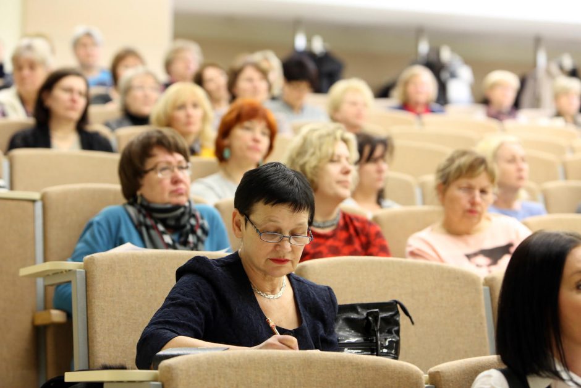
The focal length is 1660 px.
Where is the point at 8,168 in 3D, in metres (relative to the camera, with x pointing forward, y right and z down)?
(6.52, -1.11, -0.10)

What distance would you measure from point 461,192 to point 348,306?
2012 millimetres

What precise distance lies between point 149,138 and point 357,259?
1.17 meters

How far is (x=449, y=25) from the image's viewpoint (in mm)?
20295

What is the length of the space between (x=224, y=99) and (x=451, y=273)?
5.67 m

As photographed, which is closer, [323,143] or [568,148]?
[323,143]

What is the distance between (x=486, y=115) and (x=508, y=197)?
21.2ft

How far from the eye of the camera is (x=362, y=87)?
9.85 metres

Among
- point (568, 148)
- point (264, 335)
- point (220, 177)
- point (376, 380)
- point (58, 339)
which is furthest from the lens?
point (568, 148)

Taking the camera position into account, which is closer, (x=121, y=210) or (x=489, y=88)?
(x=121, y=210)

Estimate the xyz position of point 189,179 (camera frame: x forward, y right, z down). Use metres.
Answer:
(5.45, -0.33, -0.05)

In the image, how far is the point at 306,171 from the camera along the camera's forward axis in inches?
235

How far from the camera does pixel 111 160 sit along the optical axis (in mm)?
6780

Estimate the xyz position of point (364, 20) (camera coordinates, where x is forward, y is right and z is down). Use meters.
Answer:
(20.01, 0.89, -2.09)

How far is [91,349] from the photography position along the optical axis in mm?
4080

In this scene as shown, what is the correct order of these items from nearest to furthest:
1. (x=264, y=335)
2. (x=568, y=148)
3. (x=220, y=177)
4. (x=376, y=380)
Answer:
(x=376, y=380)
(x=264, y=335)
(x=220, y=177)
(x=568, y=148)

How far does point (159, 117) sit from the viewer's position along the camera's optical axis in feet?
26.3

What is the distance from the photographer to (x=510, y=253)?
590 centimetres

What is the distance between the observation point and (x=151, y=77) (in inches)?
363

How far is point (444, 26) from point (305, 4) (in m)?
2.73

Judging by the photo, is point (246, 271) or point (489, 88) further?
point (489, 88)

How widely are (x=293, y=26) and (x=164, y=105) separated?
13.4m

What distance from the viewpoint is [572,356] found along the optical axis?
11.2 feet
